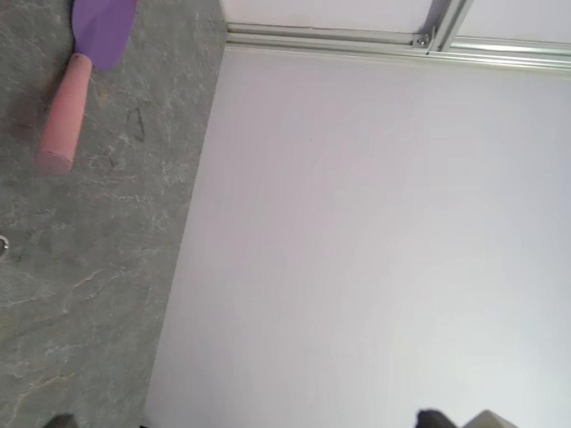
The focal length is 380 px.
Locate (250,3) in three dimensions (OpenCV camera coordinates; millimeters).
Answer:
(-68, -366, 708)

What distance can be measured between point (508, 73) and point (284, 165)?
0.43 metres

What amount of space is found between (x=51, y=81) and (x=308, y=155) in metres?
0.49

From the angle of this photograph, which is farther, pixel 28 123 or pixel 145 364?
pixel 145 364

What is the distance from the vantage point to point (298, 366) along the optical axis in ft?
2.14

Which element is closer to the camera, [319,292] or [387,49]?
[319,292]

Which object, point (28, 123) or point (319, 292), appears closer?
point (28, 123)

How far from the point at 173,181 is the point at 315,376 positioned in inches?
15.17

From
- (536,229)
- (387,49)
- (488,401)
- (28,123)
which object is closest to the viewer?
(28,123)

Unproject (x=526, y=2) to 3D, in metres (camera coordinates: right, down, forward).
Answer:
(0.364, -0.304, 0.638)

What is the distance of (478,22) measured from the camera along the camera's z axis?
2.263 ft

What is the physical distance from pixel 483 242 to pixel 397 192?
0.512 ft

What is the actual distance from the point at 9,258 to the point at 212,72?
1.586 feet

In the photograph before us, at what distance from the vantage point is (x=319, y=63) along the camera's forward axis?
76.1 centimetres

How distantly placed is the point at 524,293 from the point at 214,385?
53.2 cm

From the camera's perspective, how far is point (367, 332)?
2.166 feet

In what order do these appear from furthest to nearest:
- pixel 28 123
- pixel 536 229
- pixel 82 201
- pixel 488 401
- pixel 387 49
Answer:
pixel 387 49, pixel 536 229, pixel 488 401, pixel 82 201, pixel 28 123

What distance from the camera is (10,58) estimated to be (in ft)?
0.81

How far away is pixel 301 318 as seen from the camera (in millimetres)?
667

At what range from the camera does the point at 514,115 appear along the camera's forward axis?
0.72 m

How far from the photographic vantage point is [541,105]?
723 millimetres

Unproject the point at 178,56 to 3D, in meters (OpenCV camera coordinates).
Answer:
(-0.152, -0.207, 0.520)

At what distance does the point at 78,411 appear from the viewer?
39.3cm
